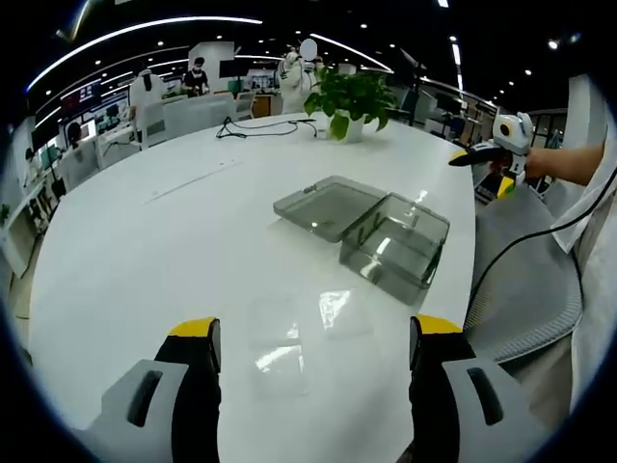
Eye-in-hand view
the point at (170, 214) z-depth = 30.7 cm
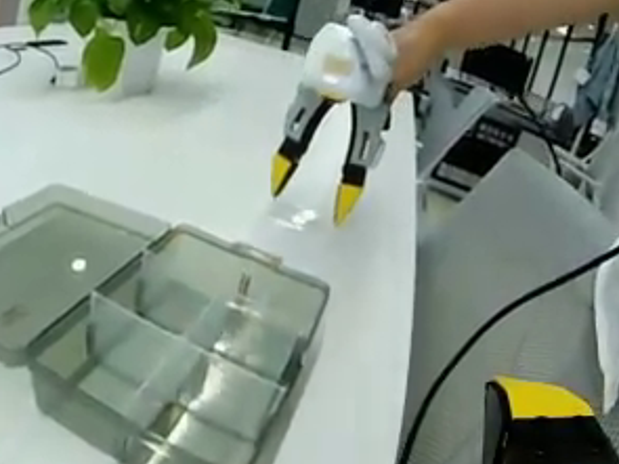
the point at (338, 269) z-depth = 40.8 cm
